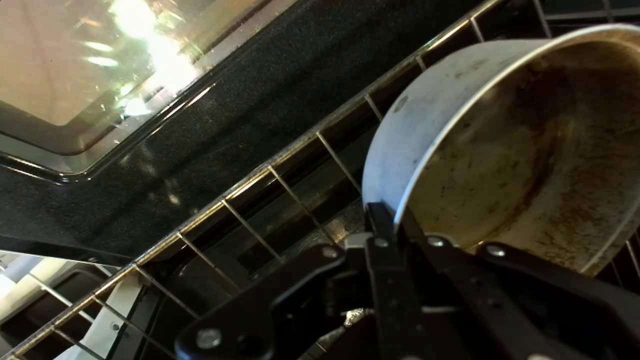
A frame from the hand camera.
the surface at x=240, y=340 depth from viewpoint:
85 millimetres.
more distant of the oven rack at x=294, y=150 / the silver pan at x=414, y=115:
The oven rack.
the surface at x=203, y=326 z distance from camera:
89 millimetres.
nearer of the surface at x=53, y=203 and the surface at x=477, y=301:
The surface at x=477, y=301.
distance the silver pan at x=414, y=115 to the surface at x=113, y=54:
282 millimetres.
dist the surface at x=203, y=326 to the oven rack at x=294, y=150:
159 millimetres.
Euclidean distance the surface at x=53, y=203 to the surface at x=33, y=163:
49 millimetres.
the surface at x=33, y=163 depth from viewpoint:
326 millimetres.
